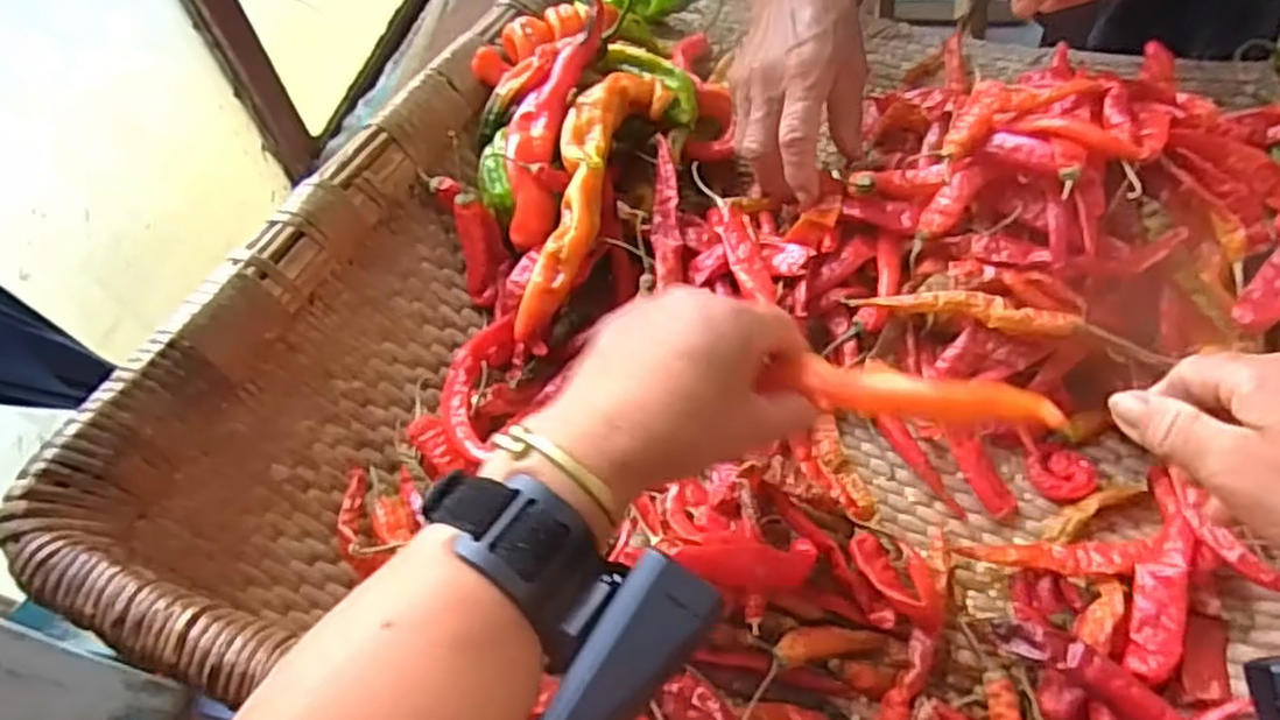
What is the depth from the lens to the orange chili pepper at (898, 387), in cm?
33.3
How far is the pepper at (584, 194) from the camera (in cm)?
47.9
